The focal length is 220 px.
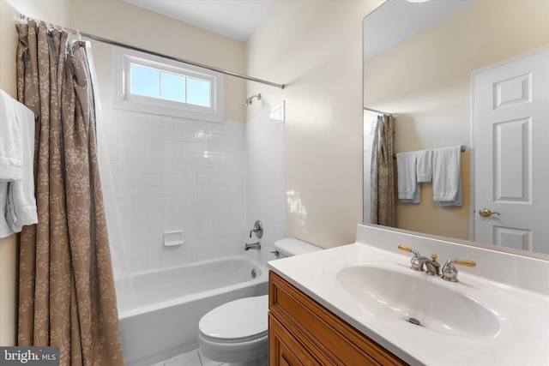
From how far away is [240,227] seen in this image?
2.49m

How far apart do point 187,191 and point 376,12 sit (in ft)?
6.66

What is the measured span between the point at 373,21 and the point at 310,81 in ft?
1.63

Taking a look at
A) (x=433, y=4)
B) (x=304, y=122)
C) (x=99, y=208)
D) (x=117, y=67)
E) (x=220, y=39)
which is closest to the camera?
(x=433, y=4)

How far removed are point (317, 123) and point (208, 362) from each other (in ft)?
5.70

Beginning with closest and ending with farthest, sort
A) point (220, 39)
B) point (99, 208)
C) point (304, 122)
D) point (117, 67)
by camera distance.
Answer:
point (99, 208) → point (304, 122) → point (117, 67) → point (220, 39)

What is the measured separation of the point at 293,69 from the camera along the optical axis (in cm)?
168

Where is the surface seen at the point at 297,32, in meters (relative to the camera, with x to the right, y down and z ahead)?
(0.17, -1.14, 1.62)

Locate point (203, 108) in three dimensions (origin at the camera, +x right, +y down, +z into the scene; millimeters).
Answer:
(-760, -802, 2320)

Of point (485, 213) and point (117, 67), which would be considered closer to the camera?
point (485, 213)

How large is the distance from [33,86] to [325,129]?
1.51m

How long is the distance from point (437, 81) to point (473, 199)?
0.47 meters

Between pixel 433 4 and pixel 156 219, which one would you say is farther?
pixel 156 219

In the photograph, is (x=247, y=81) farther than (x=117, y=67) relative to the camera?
Yes

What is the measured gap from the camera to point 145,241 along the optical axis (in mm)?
2014

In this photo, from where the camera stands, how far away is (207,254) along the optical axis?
7.51ft

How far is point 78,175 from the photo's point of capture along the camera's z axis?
1.09 metres

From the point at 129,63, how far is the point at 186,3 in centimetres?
76

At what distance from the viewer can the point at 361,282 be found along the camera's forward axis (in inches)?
32.2

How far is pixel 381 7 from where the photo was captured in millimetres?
1033

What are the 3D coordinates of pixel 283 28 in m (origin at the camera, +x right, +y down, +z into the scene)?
(0.07, -1.28, 1.79)

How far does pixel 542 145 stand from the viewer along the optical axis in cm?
63

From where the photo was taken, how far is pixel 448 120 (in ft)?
2.73
